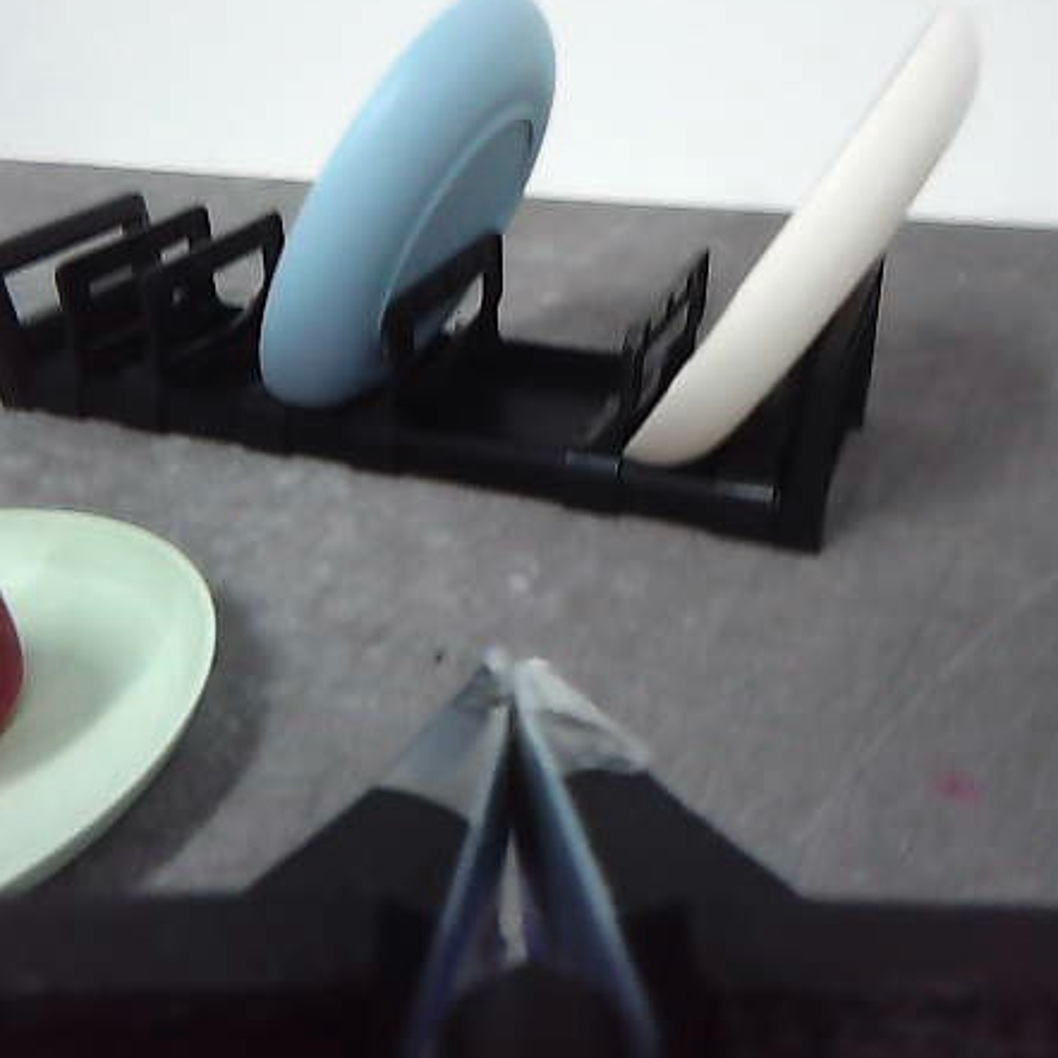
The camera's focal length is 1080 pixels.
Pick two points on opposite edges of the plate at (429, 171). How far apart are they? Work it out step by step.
Real size ≈ 17.8 cm
Opposite edges: (279, 398), (538, 10)
Size in pixels = √((538 − 279)² + (398 − 10)²) = 467 px
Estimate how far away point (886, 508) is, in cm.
42.3
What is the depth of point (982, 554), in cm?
39.4
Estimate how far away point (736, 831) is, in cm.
29.1
